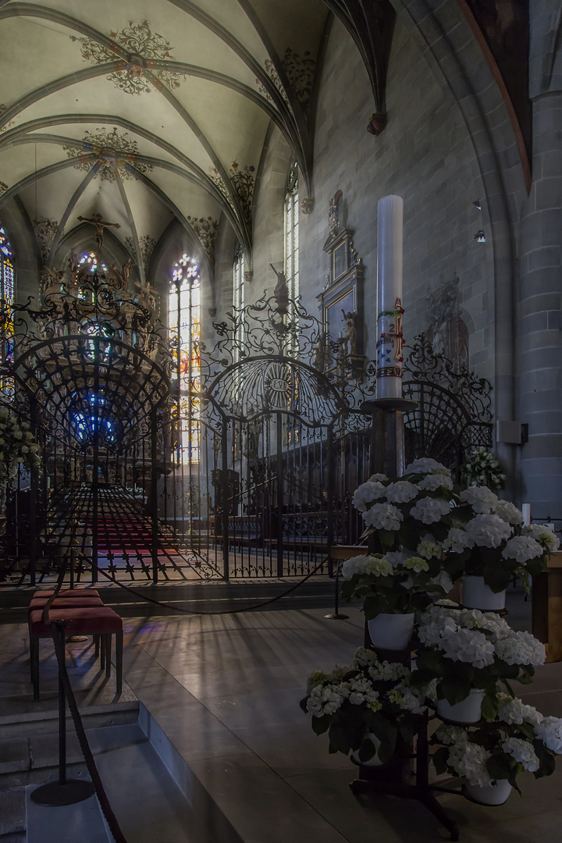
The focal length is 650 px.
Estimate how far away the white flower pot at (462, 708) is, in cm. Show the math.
Edges: (436, 706), (481, 706)
Real size ≈ 14.9 cm
Apparent size = 481 - 436 = 45 px
Depth = focal length × real size / apparent size = 650 × 14.9 / 45 = 215.2 cm
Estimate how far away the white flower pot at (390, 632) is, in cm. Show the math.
Edges: (367, 627), (413, 627)
Real size ≈ 16.0 cm
Apparent size = 413 - 367 = 46 px
Depth = focal length × real size / apparent size = 650 × 16.0 / 46 = 226.1 cm
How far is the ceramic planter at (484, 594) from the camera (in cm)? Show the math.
Edges: (462, 593), (505, 593)
Real size ≈ 15.3 cm
Apparent size = 505 - 462 = 43 px
Depth = focal length × real size / apparent size = 650 × 15.3 / 43 = 231.3 cm
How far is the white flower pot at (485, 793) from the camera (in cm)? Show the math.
Edges: (465, 791), (512, 788)
Real size ≈ 15.7 cm
Apparent size = √((512 - 465)² + (791 - 788)²) = 47 px
Depth = focal length × real size / apparent size = 650 × 15.7 / 47 = 217.1 cm
